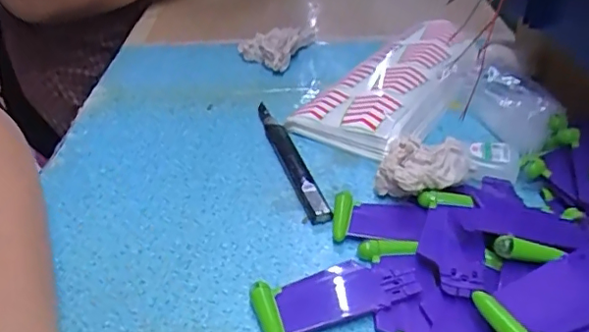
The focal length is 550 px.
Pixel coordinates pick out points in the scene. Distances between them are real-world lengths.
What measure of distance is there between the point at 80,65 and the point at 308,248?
19.16 inches

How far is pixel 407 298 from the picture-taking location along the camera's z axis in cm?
30.6

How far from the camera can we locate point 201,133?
45.3cm

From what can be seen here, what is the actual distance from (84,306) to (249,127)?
0.652 ft

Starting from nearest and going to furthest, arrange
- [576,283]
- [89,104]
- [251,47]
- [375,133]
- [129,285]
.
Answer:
1. [576,283]
2. [129,285]
3. [375,133]
4. [89,104]
5. [251,47]

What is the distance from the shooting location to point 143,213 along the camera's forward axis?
0.378 metres

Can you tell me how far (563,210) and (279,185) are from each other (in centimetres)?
19.2

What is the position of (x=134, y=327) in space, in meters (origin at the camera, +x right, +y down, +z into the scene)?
(-0.087, 0.089, 0.302)

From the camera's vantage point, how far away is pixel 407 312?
0.984 feet

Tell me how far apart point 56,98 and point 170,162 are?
35.2 centimetres

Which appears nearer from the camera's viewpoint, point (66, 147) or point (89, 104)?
point (66, 147)

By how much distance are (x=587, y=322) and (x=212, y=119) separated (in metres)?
0.315

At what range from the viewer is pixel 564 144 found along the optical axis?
391 millimetres

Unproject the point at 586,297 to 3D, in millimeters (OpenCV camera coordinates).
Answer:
(153, 69, 289)

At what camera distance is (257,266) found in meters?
0.337

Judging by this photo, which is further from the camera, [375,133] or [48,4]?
[48,4]

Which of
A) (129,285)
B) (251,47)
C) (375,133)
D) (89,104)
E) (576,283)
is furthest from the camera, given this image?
(251,47)

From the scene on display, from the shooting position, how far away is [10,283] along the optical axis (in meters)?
0.257

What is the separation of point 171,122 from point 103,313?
0.199m

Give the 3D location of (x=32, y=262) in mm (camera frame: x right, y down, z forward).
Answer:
(-127, 47, 267)

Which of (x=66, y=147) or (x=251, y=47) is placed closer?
(x=66, y=147)

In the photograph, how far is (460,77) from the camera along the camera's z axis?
48.7cm

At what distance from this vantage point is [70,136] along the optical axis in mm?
453
